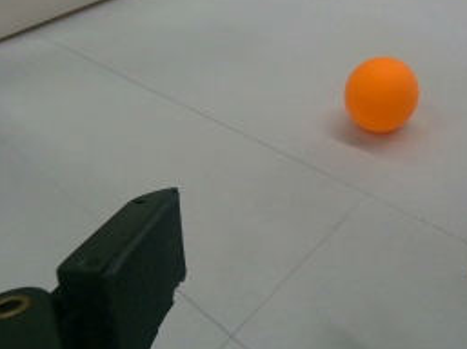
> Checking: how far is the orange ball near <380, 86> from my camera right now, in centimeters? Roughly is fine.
I'd say 20 centimeters.
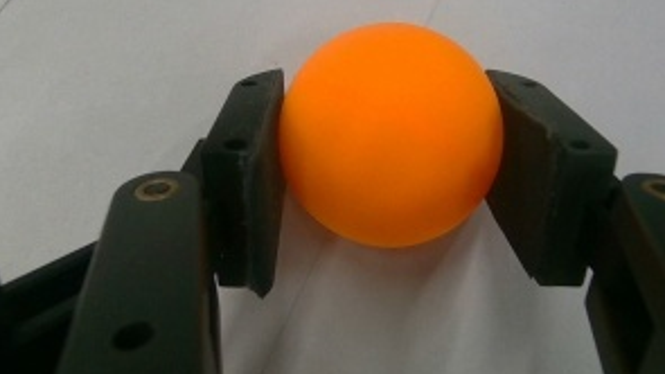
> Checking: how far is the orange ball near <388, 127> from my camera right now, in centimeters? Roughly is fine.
I'd say 7 centimeters.
